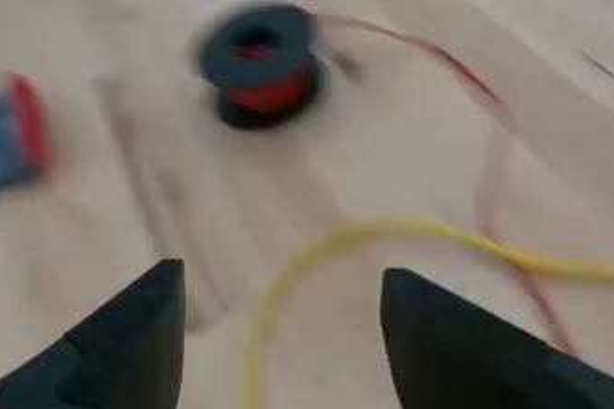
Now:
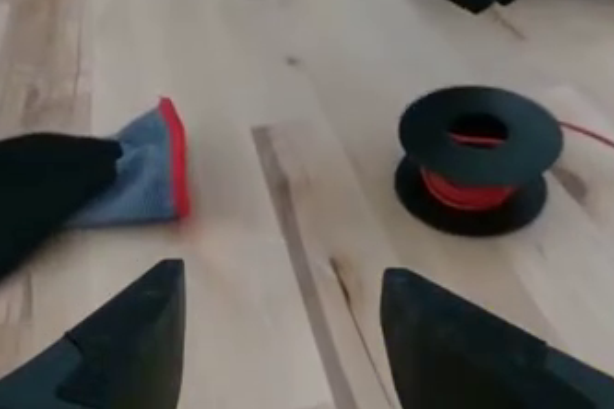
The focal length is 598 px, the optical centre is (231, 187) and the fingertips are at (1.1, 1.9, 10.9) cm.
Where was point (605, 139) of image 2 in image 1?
[371, 25]
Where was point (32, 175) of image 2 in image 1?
out of view
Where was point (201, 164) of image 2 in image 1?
[55, 123]
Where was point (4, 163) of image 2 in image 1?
out of view
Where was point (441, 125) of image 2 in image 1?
[226, 45]
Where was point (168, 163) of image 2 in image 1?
[23, 129]
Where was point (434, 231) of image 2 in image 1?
[242, 134]
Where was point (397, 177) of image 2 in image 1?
[214, 94]
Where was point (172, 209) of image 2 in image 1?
[30, 166]
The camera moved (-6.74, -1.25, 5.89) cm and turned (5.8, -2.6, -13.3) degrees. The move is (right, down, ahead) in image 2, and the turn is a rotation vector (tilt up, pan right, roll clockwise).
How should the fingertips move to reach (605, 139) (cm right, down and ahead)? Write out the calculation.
Match in image 1: (371, 25)
Lens distortion: small
With the camera's turn undone = (371, 25) rotated by (-5.8, 2.6, 13.3) degrees = (423, 125)
Shift in x = 423 − 605 = -182 px
Pixels from centre = 423 − 231 = 192 px
Depth = (focal length × move right − pixels from centre × move ahead) / shift = (598 × (-6.74) − 192 × 5.89) / (-182) = (-4030.52 − 1130.88) / (-182) = -5161.4 / (-182) = 28.4 cm
Right of the camera ≈ 18.0 cm
Down from the camera ≈ -2.3 cm
From the fingertips = (right, down, depth) − fingertips = (18.0, -2.3, 28.4) − (1.1, 1.9, 10.9) = (16.9, -4.2, 17.5) cm
Between the fingers? no
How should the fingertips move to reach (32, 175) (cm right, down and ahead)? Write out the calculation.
Match in image 1: out of view, so can't triangulate
Depth by eye ≈ 30.5 cm
Right of the camera = (x − centre x) × depth / focal length = (32 − 231) × 30.5 / 598 = -10.1 cm
Down from the camera = (y − centre y) × depth / focal length = (175 − 187) × 30.5 / 598 = -0.6 cm
From the fingertips = (right, down, depth) − fingertips = (-10.1, -0.6, 30.5) − (1.1, 1.9, 10.9) = (-11.2, -2.5, 19.6) cm
Between the fingers? no
